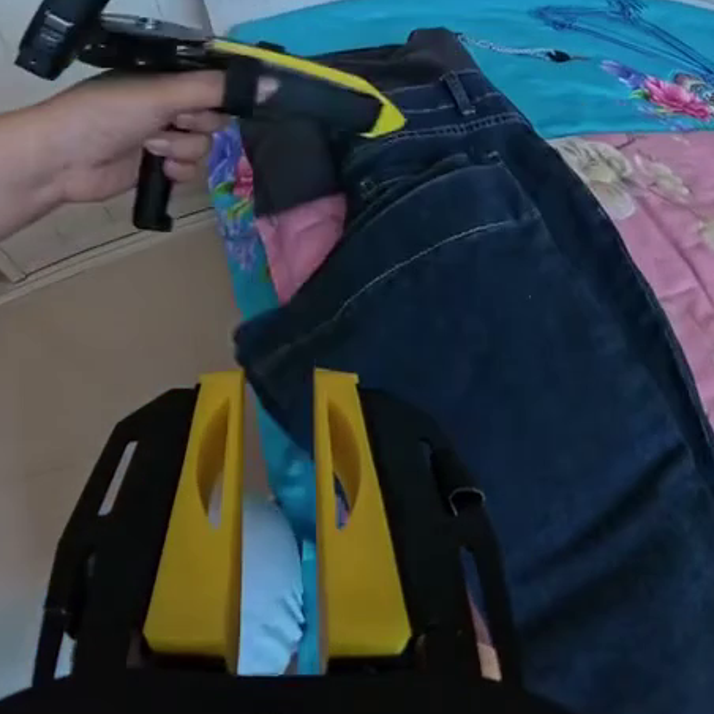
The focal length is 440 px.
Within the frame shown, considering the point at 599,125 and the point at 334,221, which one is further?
the point at 599,125

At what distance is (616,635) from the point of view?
9.83 inches

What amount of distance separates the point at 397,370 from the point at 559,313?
0.14 m

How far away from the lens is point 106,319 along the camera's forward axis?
1138 mm

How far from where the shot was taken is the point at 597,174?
487mm

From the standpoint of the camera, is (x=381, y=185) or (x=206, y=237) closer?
(x=381, y=185)

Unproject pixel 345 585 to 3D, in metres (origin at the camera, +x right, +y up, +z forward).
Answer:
(-0.001, -0.036, 0.066)

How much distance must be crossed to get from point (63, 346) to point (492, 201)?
1213 millimetres

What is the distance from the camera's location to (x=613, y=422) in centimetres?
31.1

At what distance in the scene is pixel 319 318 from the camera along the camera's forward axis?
1.160 ft

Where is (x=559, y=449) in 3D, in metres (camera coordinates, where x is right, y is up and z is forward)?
(0.150, -0.065, 0.305)

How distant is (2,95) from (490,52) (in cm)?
107.2

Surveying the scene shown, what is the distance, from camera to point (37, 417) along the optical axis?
99.0cm

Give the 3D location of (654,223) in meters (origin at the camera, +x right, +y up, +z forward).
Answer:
(0.350, 0.154, 0.447)

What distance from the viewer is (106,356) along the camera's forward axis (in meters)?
1.08

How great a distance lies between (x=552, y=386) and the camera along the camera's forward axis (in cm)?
32.3

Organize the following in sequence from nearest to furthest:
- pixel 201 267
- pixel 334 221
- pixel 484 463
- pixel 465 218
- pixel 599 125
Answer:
pixel 484 463 → pixel 465 218 → pixel 334 221 → pixel 599 125 → pixel 201 267

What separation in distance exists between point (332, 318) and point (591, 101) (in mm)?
583

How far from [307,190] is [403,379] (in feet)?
0.84

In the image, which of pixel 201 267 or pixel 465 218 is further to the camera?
pixel 201 267

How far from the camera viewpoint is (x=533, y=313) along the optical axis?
0.34 m

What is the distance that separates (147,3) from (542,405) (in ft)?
3.46

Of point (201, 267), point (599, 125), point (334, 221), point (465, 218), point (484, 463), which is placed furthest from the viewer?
point (201, 267)
